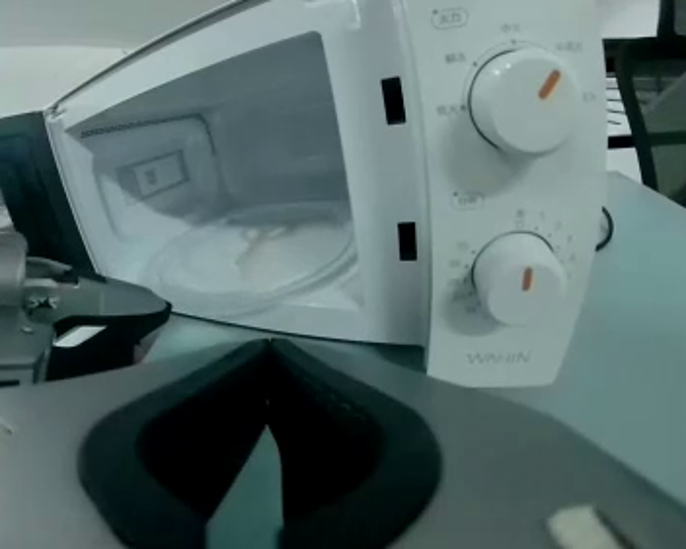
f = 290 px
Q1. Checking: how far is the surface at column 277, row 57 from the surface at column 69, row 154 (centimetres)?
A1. 25.0 cm

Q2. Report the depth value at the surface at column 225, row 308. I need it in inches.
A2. 10.0 in

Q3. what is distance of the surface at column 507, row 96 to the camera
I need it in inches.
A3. 3.4 in

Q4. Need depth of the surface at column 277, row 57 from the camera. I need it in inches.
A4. 5.8 in

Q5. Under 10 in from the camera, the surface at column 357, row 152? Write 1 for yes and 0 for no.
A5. 1

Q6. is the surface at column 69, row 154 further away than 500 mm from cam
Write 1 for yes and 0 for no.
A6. 0

